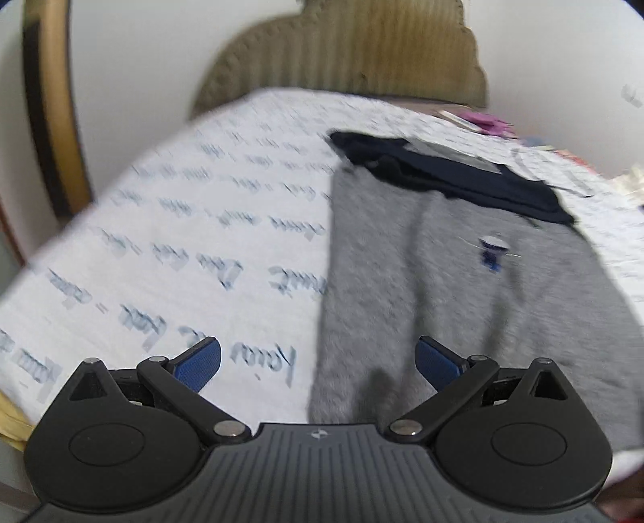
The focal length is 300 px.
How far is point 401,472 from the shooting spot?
46mm

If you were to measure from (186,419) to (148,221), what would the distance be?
9.16 inches

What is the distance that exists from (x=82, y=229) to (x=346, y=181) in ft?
0.94

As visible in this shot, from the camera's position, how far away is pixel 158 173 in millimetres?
316

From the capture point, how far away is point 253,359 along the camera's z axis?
0.17 metres

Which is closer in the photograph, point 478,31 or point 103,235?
point 103,235

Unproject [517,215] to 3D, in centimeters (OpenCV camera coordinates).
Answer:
(28.9, -7.7, 36.3)

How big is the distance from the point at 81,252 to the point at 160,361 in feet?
0.61

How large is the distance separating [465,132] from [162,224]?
32.41 inches

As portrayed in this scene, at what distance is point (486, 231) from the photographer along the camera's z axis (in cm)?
30.5

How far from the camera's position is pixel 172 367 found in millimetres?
95

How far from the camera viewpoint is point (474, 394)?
7.2 cm

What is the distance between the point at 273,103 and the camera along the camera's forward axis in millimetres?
643

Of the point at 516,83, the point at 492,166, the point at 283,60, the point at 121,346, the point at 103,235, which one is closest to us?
the point at 121,346

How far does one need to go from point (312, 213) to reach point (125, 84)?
0.83m

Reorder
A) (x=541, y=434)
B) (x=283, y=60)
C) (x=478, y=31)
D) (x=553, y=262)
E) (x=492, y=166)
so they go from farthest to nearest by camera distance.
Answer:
(x=478, y=31), (x=283, y=60), (x=492, y=166), (x=553, y=262), (x=541, y=434)

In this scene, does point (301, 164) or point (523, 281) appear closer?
point (523, 281)

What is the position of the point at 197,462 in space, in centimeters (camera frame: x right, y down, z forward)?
(-2.4, 3.9, 4.7)

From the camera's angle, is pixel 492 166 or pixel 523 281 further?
pixel 492 166

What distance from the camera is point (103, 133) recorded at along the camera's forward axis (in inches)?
26.88

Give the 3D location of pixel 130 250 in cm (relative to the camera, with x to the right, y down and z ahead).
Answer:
(-15.4, -1.4, 21.2)

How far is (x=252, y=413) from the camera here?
0.458 ft

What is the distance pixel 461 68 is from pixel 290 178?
6.200ft
